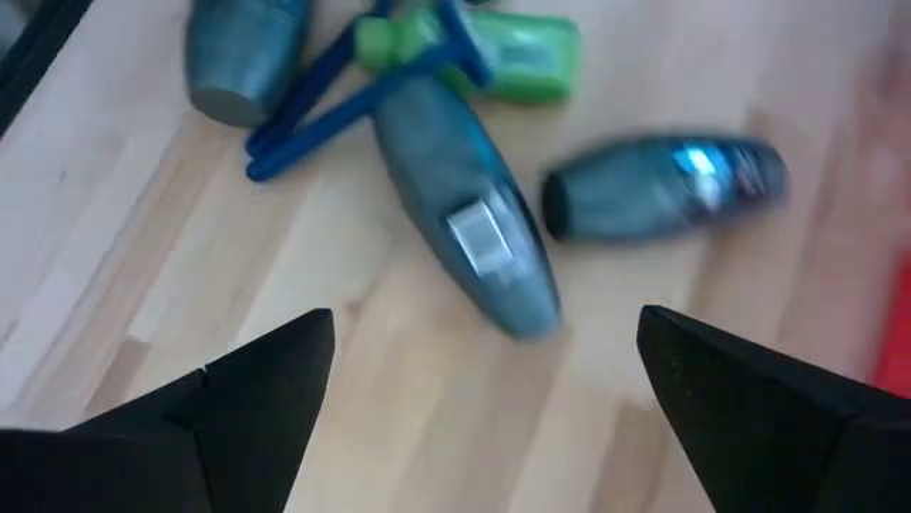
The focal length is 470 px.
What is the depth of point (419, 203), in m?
0.18
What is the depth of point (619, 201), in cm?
17.2
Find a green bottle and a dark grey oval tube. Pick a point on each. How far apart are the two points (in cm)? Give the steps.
Green bottle: pixel (530, 44), depth ≈ 19.7 cm
Dark grey oval tube: pixel (245, 33), depth ≈ 18.0 cm
Offset in the image plane ≈ 11.4 cm
Depth offset = 19.7 - 18.0 = 1.7 cm
Straight-line distance = √(offset in the image plane² + depth offset²) = √(11.4² + 1.7²) = 11.5 cm
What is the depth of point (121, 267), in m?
0.20
